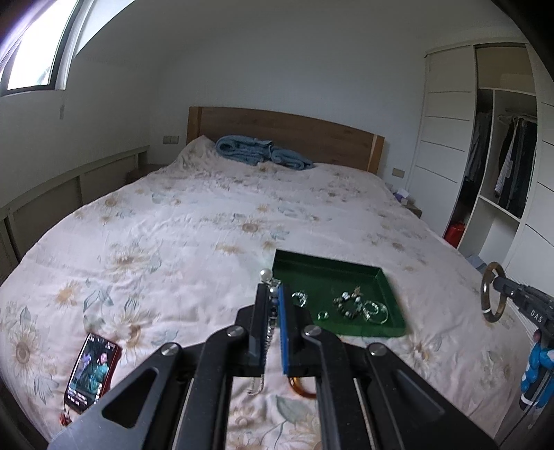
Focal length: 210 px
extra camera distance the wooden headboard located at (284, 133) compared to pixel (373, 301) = 128.2 cm
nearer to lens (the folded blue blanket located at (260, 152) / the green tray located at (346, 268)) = the green tray
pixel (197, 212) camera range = 73.9 cm
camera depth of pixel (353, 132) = 173.4 cm
